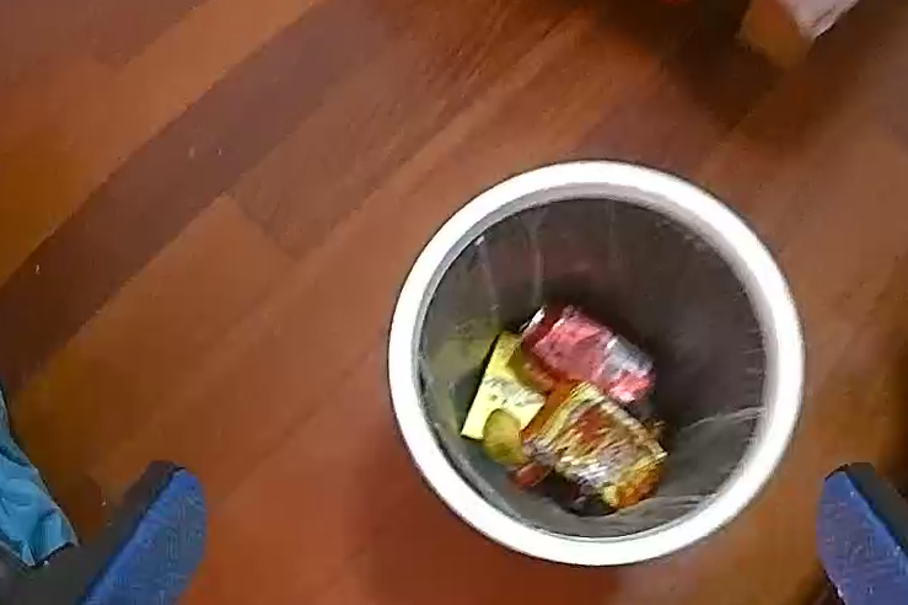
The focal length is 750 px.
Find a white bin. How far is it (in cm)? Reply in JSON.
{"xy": [597, 363], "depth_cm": 58.5}
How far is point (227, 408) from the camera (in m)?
0.675
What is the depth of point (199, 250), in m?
0.737
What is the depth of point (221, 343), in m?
0.700
